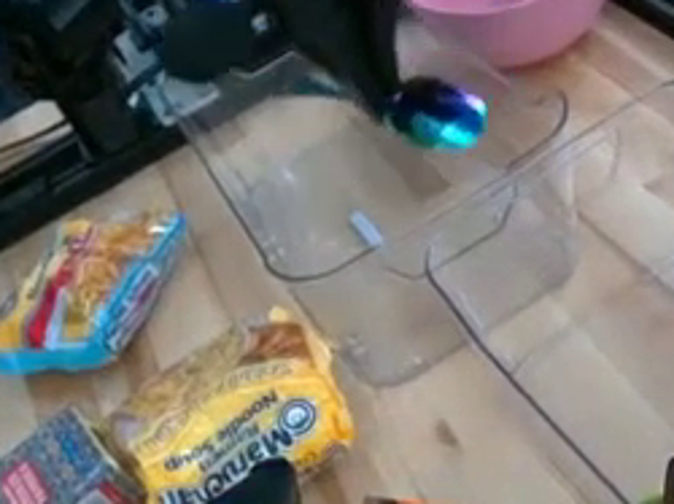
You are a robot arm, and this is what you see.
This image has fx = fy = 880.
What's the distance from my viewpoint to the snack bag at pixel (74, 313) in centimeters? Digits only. 54.3
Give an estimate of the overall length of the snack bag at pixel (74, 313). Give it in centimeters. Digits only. 12.6
